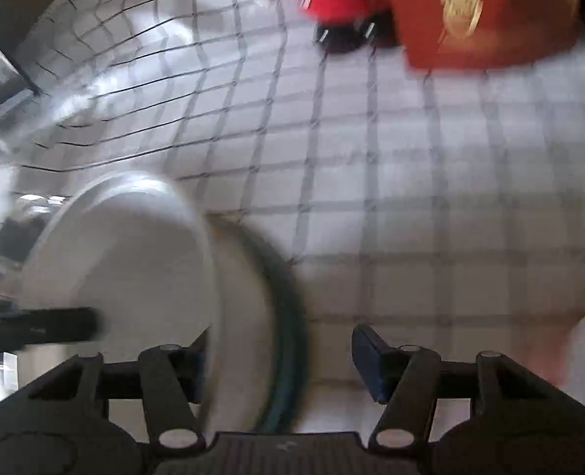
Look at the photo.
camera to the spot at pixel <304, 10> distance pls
It's roughly 10.6 inches from the lens.
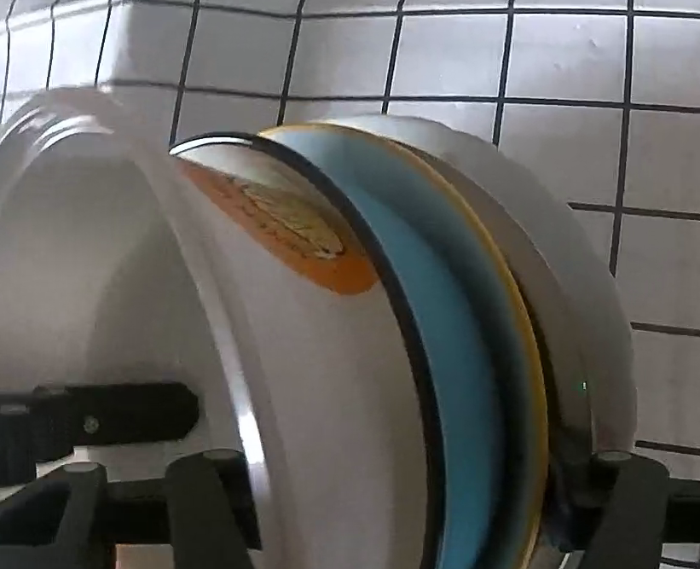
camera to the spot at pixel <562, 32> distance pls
It's roughly 8.5 inches from the lens.
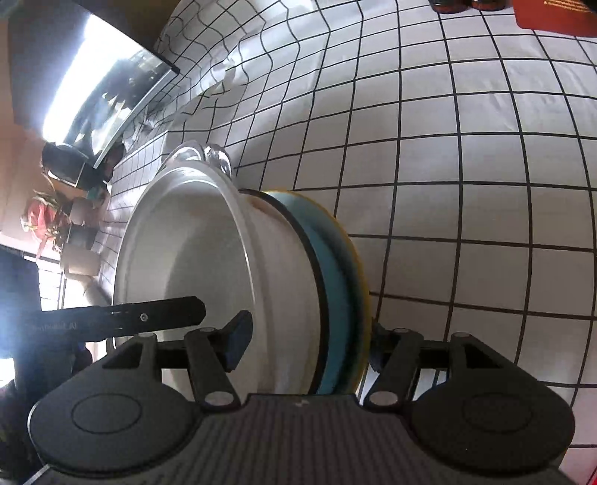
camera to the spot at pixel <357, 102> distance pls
It's roughly 8.7 inches from the lens.
